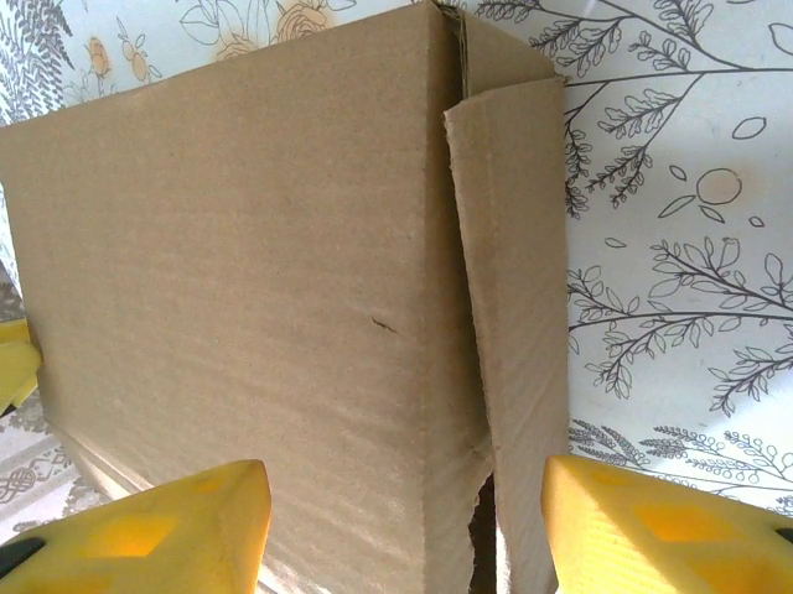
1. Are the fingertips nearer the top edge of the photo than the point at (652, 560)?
yes
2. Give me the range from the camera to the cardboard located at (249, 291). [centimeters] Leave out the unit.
13.0
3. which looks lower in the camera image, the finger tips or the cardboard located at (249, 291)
the finger tips
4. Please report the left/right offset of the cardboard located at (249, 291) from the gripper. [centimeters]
4.1 to the left
